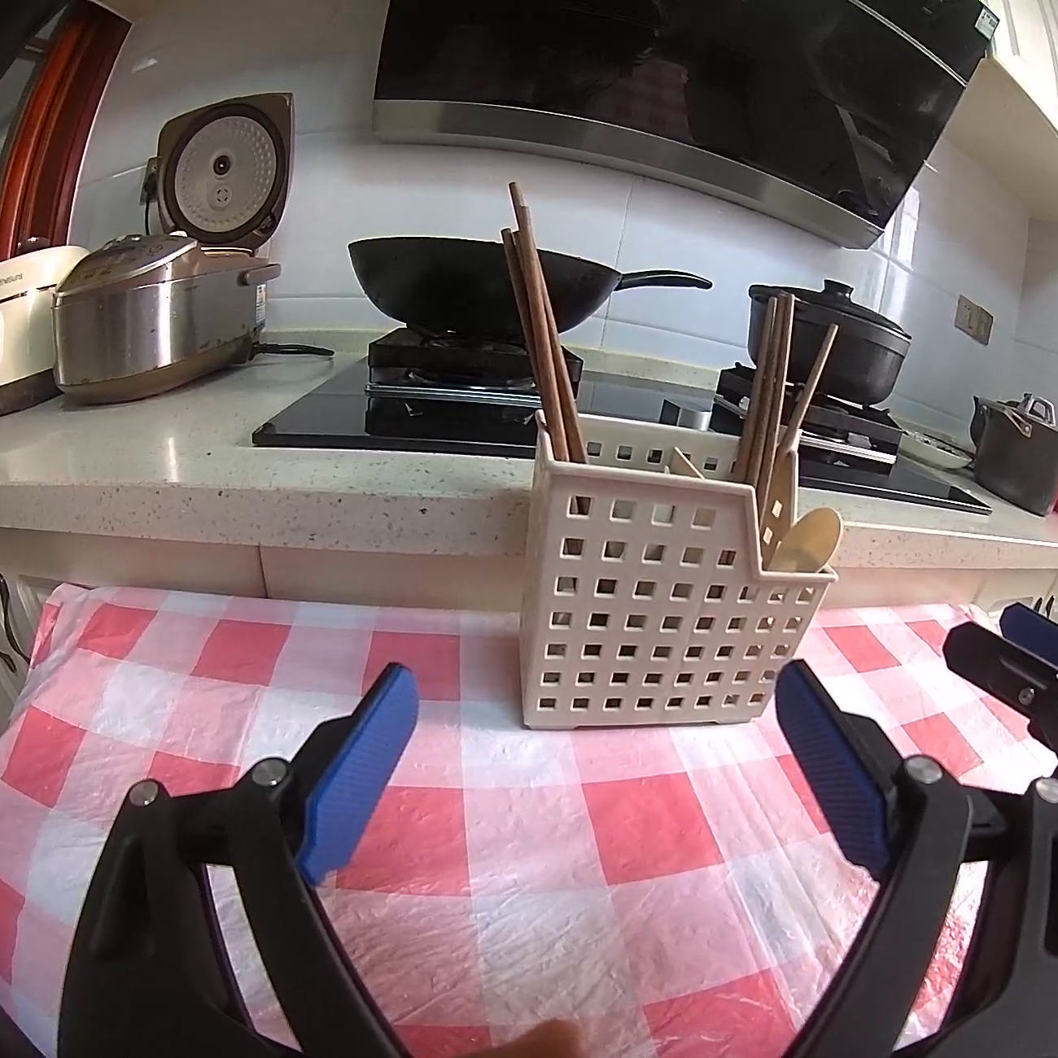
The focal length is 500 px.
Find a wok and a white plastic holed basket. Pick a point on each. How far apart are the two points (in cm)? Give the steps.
Wok: pixel (434, 284), depth ≈ 38.9 cm
White plastic holed basket: pixel (655, 615), depth ≈ 22.3 cm
Gap in the image plane ≈ 31.1 cm
Depth gap = 38.9 - 22.3 = 16.6 cm
Straight-line distance = √(gap in the image plane² + depth gap²) = √(31.1² + 16.6²) = 35.3 cm
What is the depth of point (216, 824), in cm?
5.2
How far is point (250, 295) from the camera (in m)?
0.49
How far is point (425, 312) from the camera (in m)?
0.42
